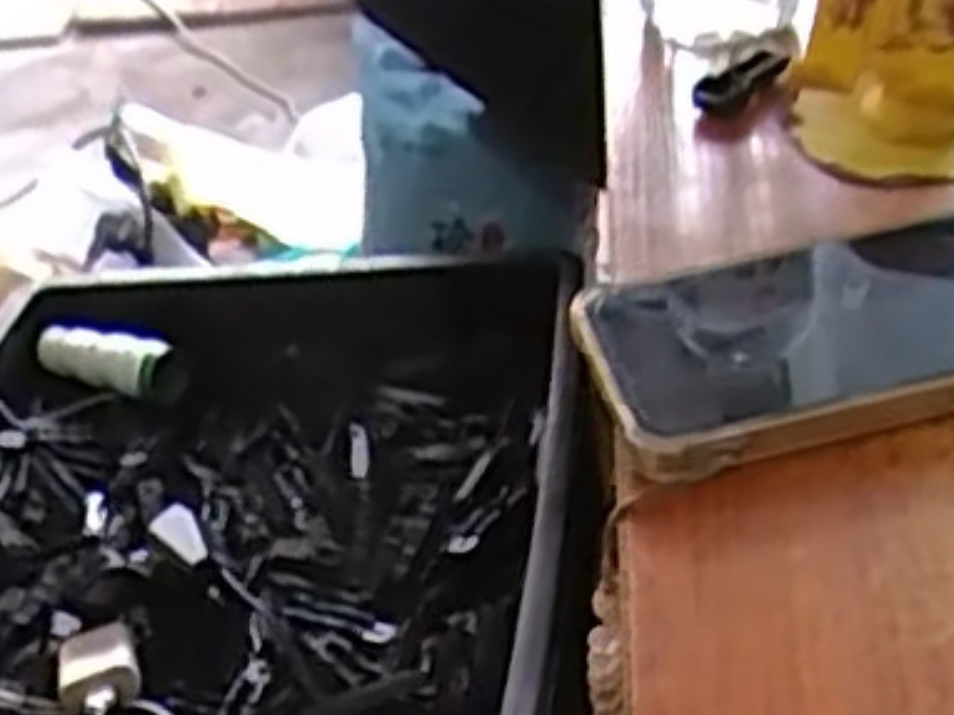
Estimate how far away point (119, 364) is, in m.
1.027
